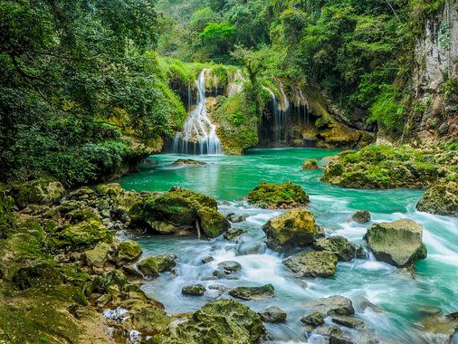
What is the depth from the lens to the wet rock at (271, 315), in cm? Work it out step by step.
Edges: (259, 314), (286, 314)
Actual span across the view: about 33.4 cm
Apparent span = 286 - 259 = 27 px
Focal length: about 370 px
Depth = focal length * actual span / apparent span = 370 * 33.4 / 27 = 457.7 cm
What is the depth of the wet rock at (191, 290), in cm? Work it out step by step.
Edges: (181, 290), (205, 290)
Actual span across the view: about 34.1 cm
Apparent span = 205 - 181 = 24 px
Depth = focal length * actual span / apparent span = 370 * 34.1 / 24 = 525.7 cm
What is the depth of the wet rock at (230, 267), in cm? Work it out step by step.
Edges: (218, 267), (241, 265)
Actual span across the view: about 38.4 cm
Apparent span = sqrt((241 - 218)^2 + (267 - 265)^2) = 23 px
Depth = focal length * actual span / apparent span = 370 * 38.4 / 23 = 617.7 cm
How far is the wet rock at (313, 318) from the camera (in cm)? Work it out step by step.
Edges: (300, 319), (324, 319)
Actual span across the view: about 28.6 cm
Apparent span = 324 - 300 = 24 px
Depth = focal length * actual span / apparent span = 370 * 28.6 / 24 = 440.9 cm
